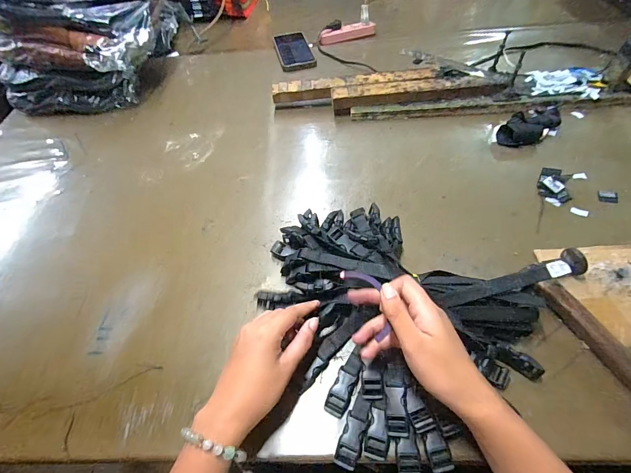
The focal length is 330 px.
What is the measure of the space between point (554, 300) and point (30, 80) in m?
0.969

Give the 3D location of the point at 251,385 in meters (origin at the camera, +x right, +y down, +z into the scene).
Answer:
(-0.057, 0.133, 0.292)

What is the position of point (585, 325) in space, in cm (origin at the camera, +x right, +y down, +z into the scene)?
(28.6, 9.4, 34.7)

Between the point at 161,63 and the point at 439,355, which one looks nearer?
the point at 439,355

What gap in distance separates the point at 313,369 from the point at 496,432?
0.172 meters

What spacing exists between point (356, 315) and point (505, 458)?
17.6cm

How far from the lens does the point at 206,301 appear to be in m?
0.418

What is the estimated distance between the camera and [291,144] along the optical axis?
0.598 metres

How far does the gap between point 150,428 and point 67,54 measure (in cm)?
69.6

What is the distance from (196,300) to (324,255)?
173mm

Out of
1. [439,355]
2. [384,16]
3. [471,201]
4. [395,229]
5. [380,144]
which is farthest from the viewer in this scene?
[384,16]

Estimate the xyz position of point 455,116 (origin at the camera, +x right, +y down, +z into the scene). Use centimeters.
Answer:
(26.6, -22.8, 62.1)

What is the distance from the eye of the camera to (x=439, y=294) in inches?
14.07

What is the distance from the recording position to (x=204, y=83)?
41.54 inches

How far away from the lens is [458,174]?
20.42 inches

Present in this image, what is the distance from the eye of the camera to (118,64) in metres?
0.631

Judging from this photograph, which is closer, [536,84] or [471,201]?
[471,201]

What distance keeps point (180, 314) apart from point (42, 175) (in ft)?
1.623

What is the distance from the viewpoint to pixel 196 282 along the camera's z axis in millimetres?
430

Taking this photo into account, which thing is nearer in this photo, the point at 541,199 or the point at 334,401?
the point at 334,401

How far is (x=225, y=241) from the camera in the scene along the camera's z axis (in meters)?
0.474

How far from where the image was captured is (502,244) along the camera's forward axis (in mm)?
443

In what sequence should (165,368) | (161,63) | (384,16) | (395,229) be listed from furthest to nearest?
(384,16)
(161,63)
(395,229)
(165,368)
